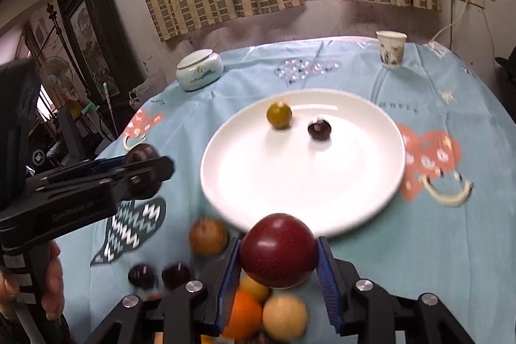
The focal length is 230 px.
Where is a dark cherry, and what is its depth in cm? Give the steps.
Pixel: (320, 129)
Edges: (307, 129), (331, 129)
Apparent size = 331 − 307 = 24 px
Physical size ≈ 3.2 cm
Distance = focal length × physical size / apparent size = 230 × 3.2 / 24 = 30.7 cm
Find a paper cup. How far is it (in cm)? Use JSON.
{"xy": [391, 42], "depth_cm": 37.5}
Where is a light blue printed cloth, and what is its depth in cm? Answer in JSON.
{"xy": [415, 244], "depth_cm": 19.3}
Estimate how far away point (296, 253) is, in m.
0.104
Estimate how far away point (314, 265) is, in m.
0.111
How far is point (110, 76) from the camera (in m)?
1.151
